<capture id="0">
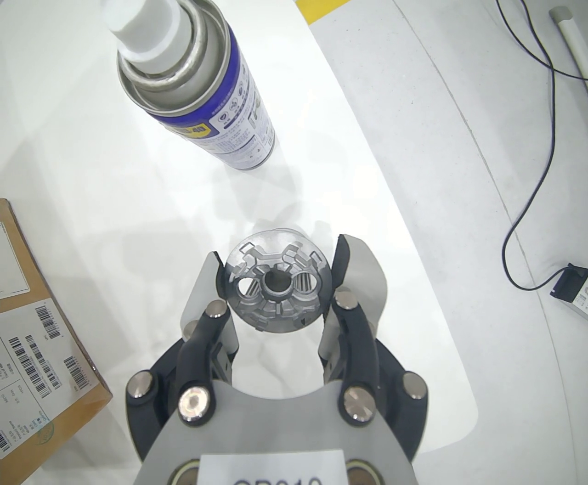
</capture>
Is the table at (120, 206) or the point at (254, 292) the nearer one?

point at (254, 292)

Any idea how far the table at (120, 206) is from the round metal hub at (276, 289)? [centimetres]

17

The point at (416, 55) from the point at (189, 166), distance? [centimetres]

86

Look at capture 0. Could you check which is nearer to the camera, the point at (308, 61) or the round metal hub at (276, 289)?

round metal hub at (276, 289)

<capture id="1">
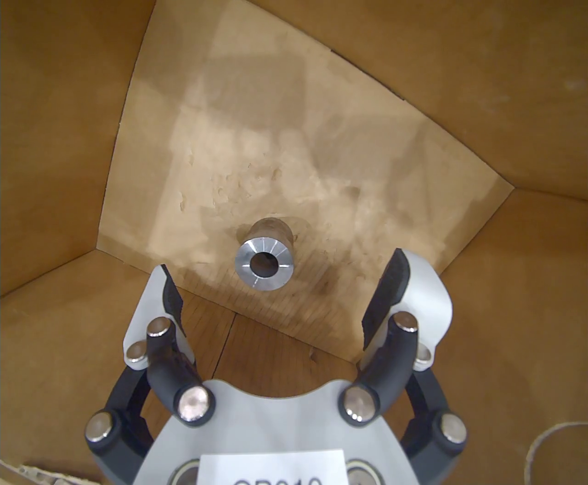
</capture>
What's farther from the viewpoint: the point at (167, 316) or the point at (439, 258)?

point at (439, 258)

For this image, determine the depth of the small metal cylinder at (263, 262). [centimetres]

15

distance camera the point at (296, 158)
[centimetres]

17

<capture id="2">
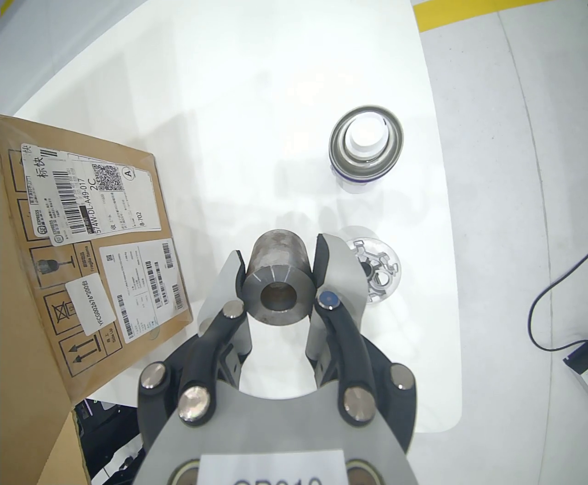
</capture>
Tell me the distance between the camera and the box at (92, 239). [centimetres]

20

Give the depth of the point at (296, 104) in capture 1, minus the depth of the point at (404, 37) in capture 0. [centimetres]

-49

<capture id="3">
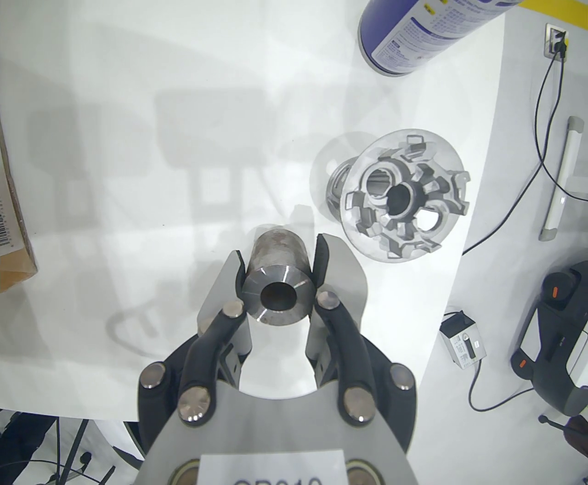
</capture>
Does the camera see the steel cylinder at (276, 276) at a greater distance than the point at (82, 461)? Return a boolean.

False

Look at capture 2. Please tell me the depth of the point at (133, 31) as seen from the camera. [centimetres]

26

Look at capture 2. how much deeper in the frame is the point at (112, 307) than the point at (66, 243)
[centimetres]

3

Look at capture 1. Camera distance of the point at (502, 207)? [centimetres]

17

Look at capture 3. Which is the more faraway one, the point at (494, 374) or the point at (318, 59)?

point at (494, 374)

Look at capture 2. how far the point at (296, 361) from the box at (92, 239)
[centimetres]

26

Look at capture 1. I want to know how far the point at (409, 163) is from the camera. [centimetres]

16

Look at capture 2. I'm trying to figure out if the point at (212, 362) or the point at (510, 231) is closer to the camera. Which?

point at (212, 362)

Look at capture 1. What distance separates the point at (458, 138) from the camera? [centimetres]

15

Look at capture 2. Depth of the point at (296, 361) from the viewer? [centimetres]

28

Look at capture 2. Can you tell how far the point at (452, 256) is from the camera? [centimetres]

21

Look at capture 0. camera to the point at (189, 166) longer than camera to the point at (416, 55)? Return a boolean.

False

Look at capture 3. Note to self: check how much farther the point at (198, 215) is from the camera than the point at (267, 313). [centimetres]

5

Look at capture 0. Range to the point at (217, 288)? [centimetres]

9

